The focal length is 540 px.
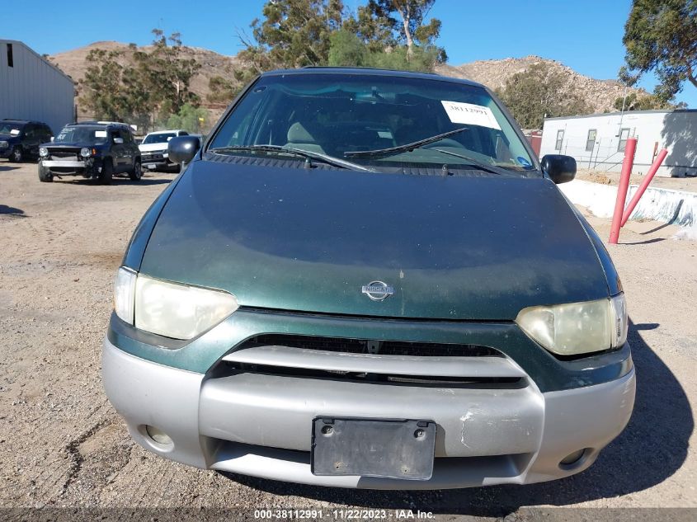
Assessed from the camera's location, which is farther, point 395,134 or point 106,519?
point 395,134

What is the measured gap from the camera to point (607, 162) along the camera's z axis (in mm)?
30562

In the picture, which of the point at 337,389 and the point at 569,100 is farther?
the point at 569,100

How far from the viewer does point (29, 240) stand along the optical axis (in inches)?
272

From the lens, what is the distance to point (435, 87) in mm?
3326

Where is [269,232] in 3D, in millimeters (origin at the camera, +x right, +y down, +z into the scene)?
(-295, -104, 2020)

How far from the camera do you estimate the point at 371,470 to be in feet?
5.77

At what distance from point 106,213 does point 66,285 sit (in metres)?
4.92

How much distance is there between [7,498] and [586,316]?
7.58 feet

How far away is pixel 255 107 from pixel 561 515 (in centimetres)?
260

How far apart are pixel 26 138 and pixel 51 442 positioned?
73.6ft

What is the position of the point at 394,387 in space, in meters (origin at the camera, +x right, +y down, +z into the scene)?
(0.15, 0.41, 1.75)

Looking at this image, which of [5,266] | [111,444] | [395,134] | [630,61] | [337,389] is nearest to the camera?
[337,389]

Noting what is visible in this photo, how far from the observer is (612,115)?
3083 centimetres

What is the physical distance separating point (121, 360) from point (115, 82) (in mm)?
67921

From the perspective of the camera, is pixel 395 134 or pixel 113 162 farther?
pixel 113 162

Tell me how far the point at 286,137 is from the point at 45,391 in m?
1.94

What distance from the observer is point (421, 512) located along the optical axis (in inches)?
86.1

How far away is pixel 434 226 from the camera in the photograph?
6.92ft

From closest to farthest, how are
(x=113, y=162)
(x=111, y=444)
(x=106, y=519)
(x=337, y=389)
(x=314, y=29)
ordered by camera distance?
(x=337, y=389), (x=106, y=519), (x=111, y=444), (x=113, y=162), (x=314, y=29)

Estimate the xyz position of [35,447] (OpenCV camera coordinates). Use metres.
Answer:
(-1.43, 0.85, 2.48)

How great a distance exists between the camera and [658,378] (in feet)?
11.7

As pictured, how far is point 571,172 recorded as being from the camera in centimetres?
317
